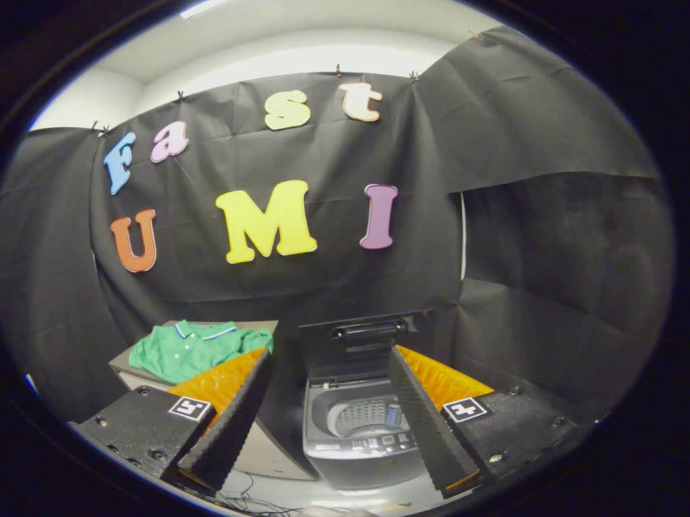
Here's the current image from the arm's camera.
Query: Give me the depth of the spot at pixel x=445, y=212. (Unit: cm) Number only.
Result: 85
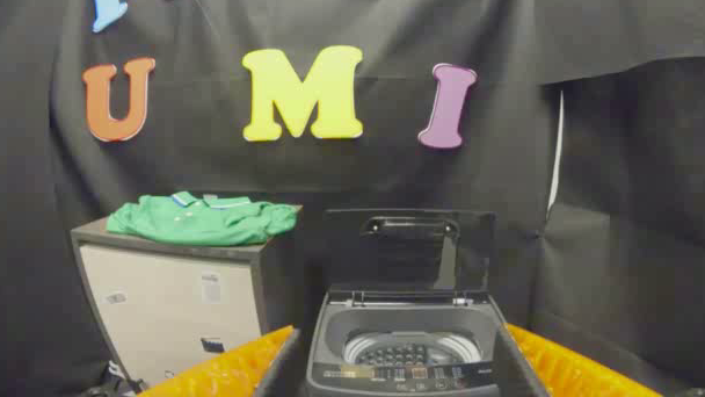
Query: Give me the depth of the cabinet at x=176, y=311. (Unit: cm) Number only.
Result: 57
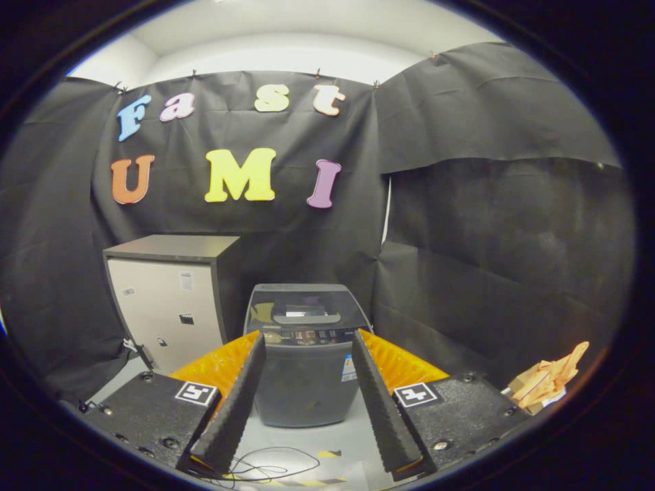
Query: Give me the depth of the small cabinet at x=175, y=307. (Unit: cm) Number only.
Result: 48
